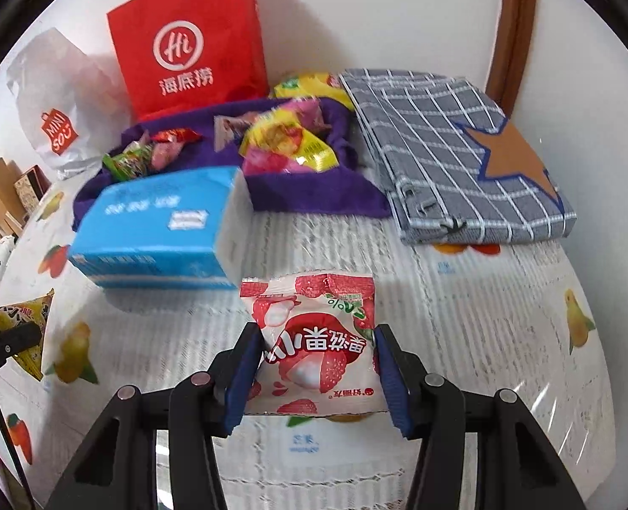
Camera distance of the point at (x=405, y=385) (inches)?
2.8 in
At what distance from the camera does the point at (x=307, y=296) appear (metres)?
0.118 m
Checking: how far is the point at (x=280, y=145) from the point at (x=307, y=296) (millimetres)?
163 mm
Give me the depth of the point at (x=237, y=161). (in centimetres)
28.6 cm
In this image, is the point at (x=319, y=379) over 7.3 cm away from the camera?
Yes
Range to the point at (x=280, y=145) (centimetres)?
22.5 cm
